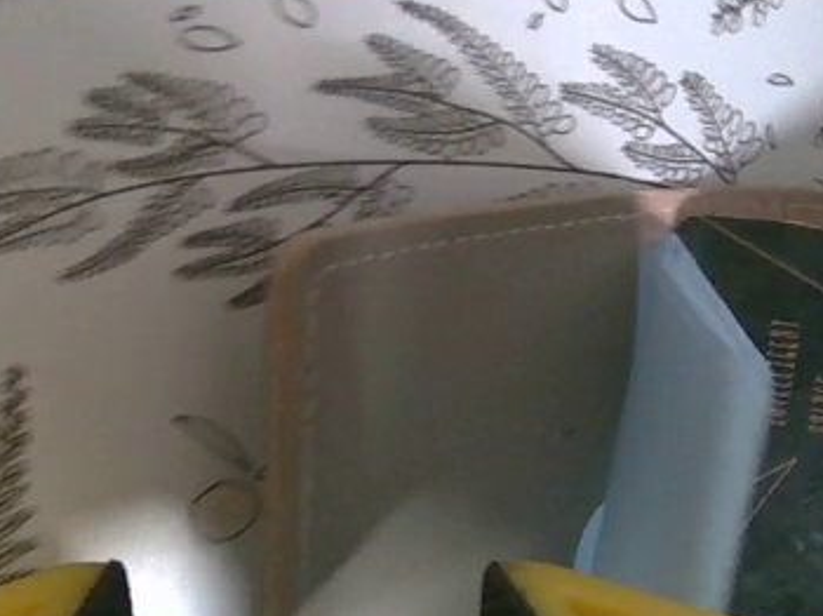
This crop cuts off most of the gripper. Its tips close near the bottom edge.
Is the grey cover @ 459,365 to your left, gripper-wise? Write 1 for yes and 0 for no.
0
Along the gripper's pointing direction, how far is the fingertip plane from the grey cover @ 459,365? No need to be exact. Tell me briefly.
3 centimeters forward.
